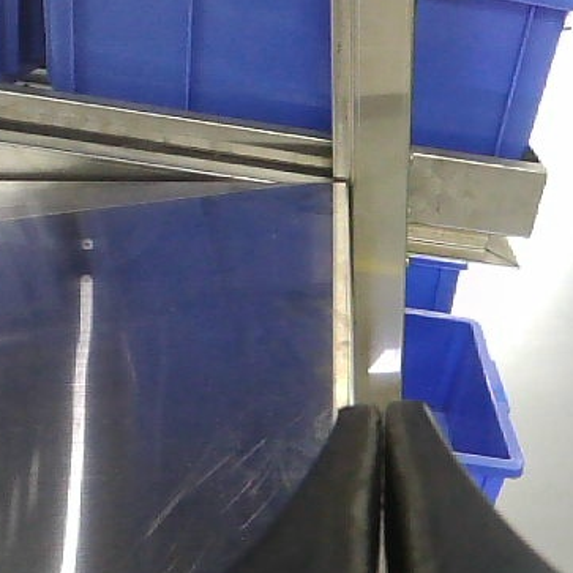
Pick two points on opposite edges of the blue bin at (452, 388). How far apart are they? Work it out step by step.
Real span ≈ 31.2 cm
Edge pixels: (422, 311), (495, 497)
Span in the image = √((495 - 422)² + (497 - 311)²) = 200 px
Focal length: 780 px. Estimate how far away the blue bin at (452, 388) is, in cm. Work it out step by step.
Depth = focal length × real span / span in the image = 780 × 31.2 / 200 = 121.7 cm
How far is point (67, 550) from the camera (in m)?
0.292
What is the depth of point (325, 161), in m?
0.685
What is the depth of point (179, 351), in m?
0.422
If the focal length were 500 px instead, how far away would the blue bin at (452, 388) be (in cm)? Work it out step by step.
Depth = focal length × real span / span in the image = 500 × 31.2 / 200 = 78.0 cm
